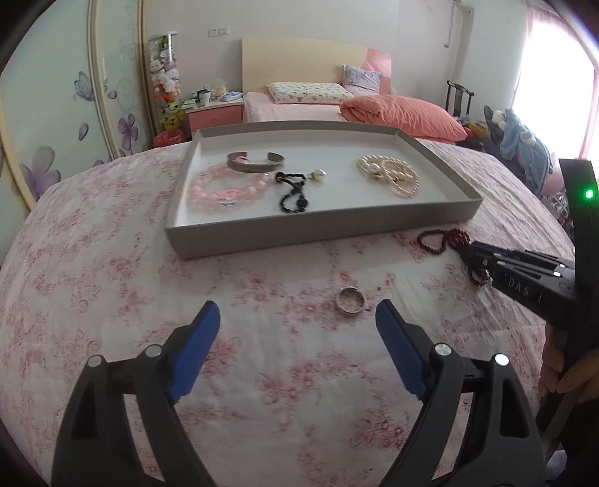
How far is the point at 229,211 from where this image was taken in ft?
0.663

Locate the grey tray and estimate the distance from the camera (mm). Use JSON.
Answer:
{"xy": [318, 230], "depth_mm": 174}

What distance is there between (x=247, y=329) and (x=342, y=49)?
236.7 centimetres

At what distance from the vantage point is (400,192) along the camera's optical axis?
24.0 cm

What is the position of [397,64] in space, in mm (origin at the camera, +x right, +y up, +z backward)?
(1072, 1953, -1753)

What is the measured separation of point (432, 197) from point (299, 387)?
25.7 centimetres

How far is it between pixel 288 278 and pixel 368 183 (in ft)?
0.518

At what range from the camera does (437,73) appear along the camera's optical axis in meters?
1.850

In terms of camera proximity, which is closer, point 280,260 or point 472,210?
point 280,260

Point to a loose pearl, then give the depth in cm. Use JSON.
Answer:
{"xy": [318, 174], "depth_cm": 24.2}

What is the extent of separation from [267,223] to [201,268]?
61mm

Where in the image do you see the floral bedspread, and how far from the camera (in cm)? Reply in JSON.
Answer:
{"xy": [111, 299], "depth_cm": 13.2}

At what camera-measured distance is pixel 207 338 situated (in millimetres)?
93

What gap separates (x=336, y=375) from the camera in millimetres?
118

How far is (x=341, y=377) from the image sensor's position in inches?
4.61

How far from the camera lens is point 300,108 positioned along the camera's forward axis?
139.4 centimetres

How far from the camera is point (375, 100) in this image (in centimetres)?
106.8

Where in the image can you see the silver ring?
[350, 301]

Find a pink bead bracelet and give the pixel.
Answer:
[225,194]

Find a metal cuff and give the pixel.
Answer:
(256, 162)

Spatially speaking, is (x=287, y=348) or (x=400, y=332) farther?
(x=287, y=348)

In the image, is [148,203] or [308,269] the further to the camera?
[148,203]

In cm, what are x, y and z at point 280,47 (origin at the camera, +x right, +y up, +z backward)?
(-15.5, 168.4, -142.9)
